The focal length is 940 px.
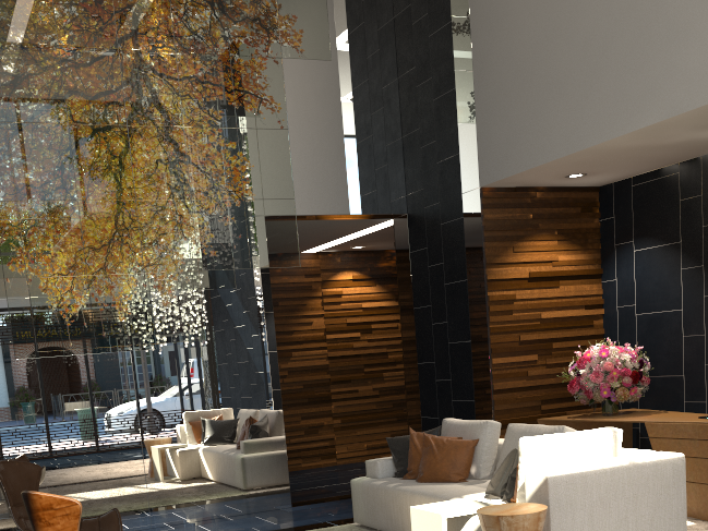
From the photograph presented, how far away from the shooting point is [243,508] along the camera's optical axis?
29.0ft

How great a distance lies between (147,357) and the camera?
8.67 m

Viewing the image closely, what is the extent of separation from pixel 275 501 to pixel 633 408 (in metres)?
3.52

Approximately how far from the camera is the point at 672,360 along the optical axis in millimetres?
8302

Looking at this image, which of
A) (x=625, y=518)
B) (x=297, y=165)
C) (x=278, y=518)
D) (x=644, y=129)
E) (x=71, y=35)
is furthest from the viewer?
(x=297, y=165)

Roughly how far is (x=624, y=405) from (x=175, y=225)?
440 centimetres

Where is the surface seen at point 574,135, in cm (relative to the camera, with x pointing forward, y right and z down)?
(754, 165, -93)

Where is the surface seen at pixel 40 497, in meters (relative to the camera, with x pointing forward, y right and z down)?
(4.29, -1.47, 1.06)

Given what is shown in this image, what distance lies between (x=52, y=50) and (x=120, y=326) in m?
2.08

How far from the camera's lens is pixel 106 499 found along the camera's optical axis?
27.3 ft

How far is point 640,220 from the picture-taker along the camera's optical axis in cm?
873

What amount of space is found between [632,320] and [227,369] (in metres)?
3.78

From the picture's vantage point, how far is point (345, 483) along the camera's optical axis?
10.5 m

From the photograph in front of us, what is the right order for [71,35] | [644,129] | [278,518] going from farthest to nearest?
[278,518], [71,35], [644,129]

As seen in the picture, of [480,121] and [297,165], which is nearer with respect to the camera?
[480,121]

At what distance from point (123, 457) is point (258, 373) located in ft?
4.95

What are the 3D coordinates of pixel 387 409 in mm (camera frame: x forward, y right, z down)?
(12856, 463, 1930)

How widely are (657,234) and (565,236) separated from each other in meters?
0.86

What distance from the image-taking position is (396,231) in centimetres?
1018

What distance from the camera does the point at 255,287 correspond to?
30.1 feet

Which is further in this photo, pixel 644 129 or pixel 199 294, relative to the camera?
pixel 199 294

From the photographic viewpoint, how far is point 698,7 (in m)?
6.44

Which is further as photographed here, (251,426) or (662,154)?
(251,426)
